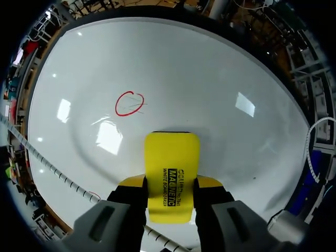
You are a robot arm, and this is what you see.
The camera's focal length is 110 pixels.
Say how far the red circle @ (129, 103) is from the eraser @ (171, 175). 3.5 in.
Where along the depth axis is the eraser @ (171, 175), counting from the camera? 3.5 in.
Depth of point (94, 139) from the viewer? 4.6 in.
How far from the camera would you say the red circle @ (129, 103) is? 4.7 in.
2 in: is point (129, 182) farther than that from the camera? (Y/N) Y.
Camera-to-point (159, 142) range? 3.6 in.
What's the camera depth reading for point (200, 159)? 4.7 in.
Depth to point (86, 190), please. 4.7 in.
